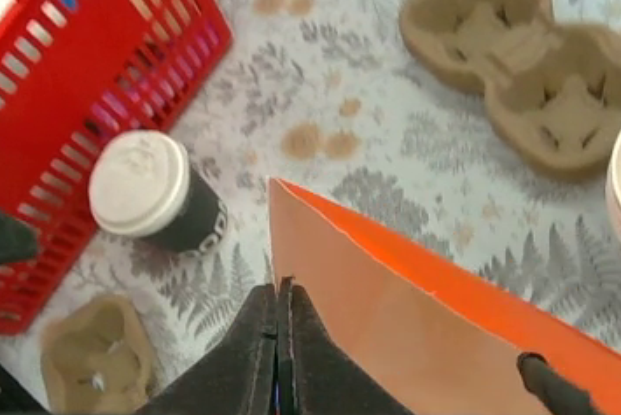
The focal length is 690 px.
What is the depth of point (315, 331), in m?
0.114
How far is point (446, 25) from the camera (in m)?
0.577
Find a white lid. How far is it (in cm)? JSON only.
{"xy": [139, 179], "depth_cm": 54.4}
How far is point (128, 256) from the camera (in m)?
0.666
